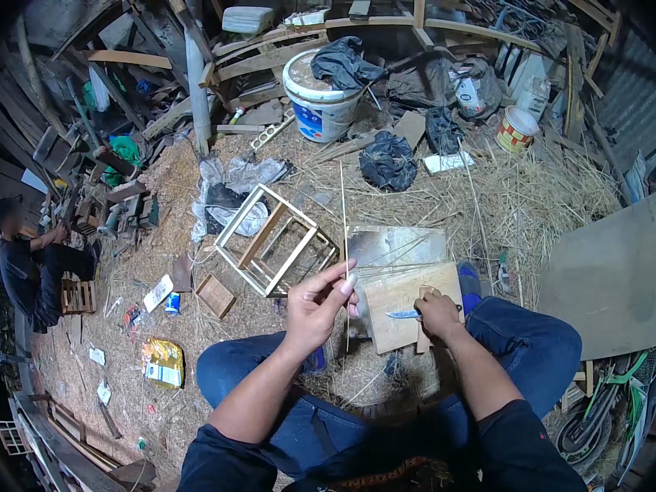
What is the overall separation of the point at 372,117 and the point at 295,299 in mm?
979

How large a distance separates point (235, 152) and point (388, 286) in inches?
37.52

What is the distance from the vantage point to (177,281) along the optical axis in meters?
0.96

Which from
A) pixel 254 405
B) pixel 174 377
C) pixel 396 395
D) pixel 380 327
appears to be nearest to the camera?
pixel 254 405

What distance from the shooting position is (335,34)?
3.350ft

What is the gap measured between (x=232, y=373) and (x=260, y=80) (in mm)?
1271

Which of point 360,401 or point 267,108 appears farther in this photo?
point 267,108

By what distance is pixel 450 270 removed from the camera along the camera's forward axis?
2.178 feet

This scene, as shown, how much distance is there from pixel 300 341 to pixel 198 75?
44.16 inches

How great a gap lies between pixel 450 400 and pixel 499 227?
0.74m

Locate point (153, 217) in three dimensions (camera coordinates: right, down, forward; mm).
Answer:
(-811, -141, 970)

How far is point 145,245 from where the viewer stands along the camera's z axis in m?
1.03

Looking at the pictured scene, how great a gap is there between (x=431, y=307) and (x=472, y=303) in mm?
291

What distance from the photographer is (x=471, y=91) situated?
898 millimetres

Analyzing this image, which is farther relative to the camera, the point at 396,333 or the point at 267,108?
the point at 267,108

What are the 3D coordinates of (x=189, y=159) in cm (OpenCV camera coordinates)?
(-68.3, -43.2, 106.5)

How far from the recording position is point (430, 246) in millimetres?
717

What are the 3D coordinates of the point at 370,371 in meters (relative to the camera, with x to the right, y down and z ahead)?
(0.145, 0.427, 0.783)

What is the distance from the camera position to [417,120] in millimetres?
1023

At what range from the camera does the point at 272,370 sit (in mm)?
317

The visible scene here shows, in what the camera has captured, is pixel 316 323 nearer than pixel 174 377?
Yes

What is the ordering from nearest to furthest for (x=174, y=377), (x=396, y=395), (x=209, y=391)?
(x=209, y=391), (x=396, y=395), (x=174, y=377)

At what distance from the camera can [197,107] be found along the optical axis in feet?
3.01
